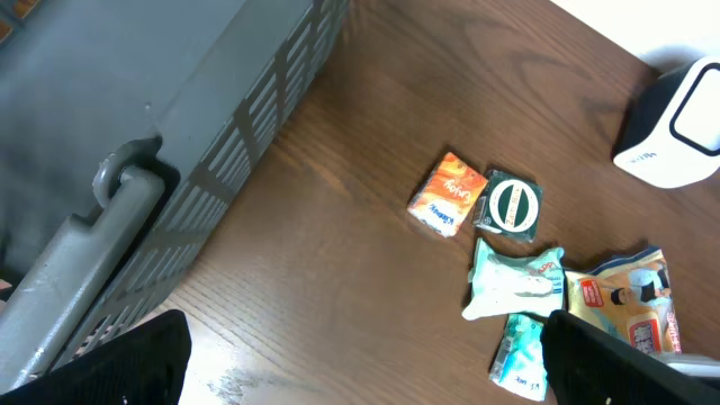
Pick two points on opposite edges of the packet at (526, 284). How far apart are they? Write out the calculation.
Real size ≈ 9.9 cm
Opposite edges: (469, 279), (563, 288)
Apparent size = sqrt((563 - 469)^2 + (288 - 279)^2) = 94 px
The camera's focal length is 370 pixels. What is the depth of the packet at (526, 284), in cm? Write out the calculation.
Distance from the camera = focal length * real size / apparent size = 370 * 9.9 / 94 = 39.0 cm
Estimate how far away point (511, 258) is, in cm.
38.9
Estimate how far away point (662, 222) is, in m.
0.445
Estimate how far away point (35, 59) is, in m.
0.333
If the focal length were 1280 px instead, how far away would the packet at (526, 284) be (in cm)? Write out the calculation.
Distance from the camera = focal length * real size / apparent size = 1280 * 9.9 / 94 = 134.8 cm
